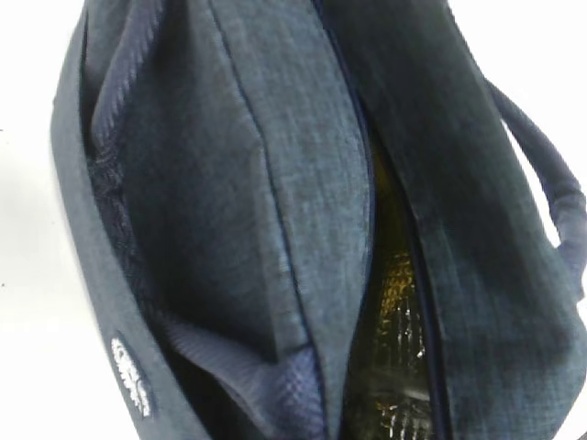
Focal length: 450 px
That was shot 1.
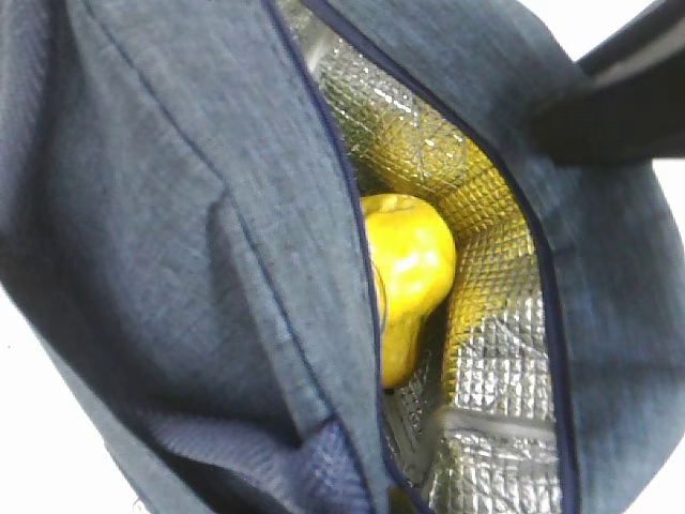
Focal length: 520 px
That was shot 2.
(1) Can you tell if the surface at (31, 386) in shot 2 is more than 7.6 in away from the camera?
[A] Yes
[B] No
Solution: A
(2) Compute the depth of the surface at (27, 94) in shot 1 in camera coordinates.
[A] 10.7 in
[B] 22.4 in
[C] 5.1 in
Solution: A
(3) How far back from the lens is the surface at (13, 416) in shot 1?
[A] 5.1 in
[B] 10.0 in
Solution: B
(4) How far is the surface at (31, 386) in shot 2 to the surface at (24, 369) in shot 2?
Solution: 0.4 in
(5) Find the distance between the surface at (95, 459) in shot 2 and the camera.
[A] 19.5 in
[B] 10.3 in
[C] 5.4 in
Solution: B
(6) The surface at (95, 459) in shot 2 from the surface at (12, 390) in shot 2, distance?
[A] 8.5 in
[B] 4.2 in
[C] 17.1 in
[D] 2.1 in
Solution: D
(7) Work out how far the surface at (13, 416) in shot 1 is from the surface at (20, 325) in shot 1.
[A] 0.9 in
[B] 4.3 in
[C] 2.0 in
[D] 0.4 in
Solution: C
